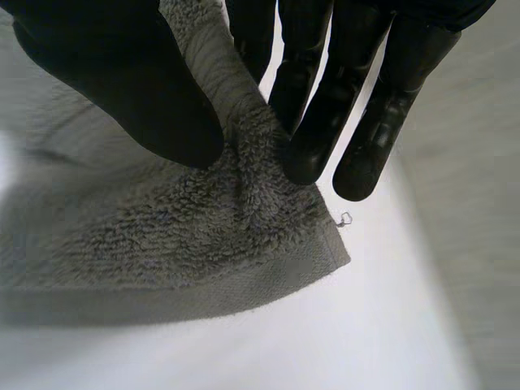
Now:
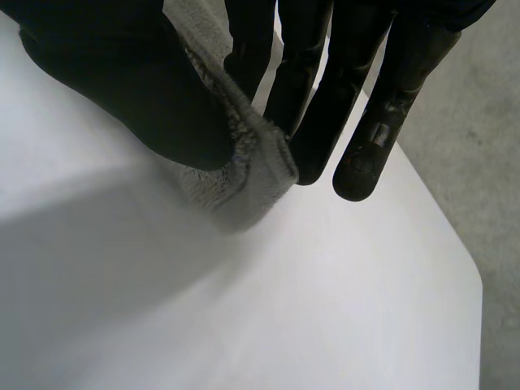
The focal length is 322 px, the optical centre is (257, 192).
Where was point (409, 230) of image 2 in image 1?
[390, 353]
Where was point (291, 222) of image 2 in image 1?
[254, 351]
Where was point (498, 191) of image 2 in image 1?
[503, 327]
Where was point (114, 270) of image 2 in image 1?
out of view
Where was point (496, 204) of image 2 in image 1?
[498, 339]
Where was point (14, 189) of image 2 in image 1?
out of view
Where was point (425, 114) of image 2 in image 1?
[443, 226]
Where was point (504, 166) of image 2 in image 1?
[514, 304]
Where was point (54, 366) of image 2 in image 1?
out of view
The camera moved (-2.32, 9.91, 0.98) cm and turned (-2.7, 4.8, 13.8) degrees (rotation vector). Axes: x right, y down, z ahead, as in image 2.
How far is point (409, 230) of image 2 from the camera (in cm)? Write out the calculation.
Match in image 1: (390, 353)
Lens distortion: small
Without the rotation = (390, 353) rotated by (2.7, -4.8, -13.8) degrees = (388, 299)
Parallax in y = 299 - 230 = 69 px
Pixels from centre = 299 - 192 = 107 px
Depth = (focal length · move down - pixels from centre · move ahead) / parallax = (322 · 9.91 - 107 · 0.98) / 69 = (3191.02 - 104.86) / 69 = 3086.16 / 69 = 44.7 cm
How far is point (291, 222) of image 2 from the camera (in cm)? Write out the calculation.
Match in image 1: (254, 351)
Lens distortion: small
Without the rotation = (254, 351) rotated by (2.7, -4.8, -13.8) degrees = (263, 332)
Parallax in y = 332 - 222 = 110 px
Pixels from centre = 332 - 192 = 140 px
Depth = (focal length · move down - pixels from centre · move ahead) / parallax = (322 · 9.91 - 140 · 0.98) / 110 = (3191.02 - 137.2) / 110 = 3053.82 / 110 = 27.8 cm
